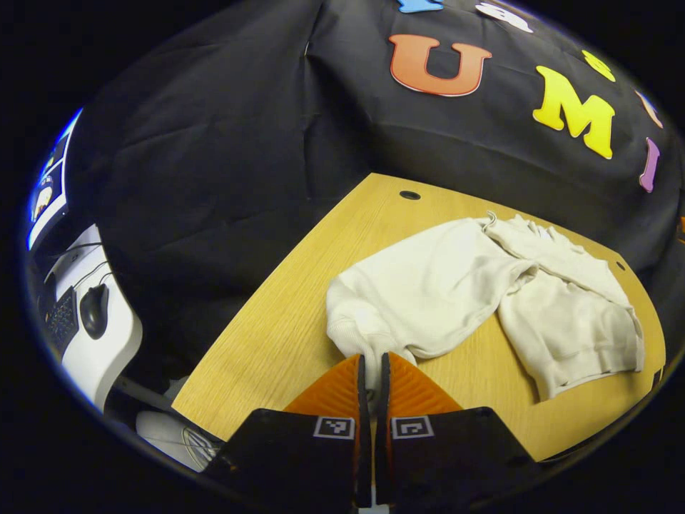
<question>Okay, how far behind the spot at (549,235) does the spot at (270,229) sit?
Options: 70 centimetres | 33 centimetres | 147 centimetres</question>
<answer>33 centimetres</answer>
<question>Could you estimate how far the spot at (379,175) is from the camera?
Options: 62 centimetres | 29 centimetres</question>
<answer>62 centimetres</answer>
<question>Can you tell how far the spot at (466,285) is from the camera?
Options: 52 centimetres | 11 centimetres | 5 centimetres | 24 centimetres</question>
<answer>24 centimetres</answer>
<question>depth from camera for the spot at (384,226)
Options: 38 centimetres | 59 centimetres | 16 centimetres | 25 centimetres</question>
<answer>38 centimetres</answer>
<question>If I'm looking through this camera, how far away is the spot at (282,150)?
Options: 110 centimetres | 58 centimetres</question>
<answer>58 centimetres</answer>
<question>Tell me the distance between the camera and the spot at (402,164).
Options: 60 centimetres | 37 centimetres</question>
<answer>60 centimetres</answer>
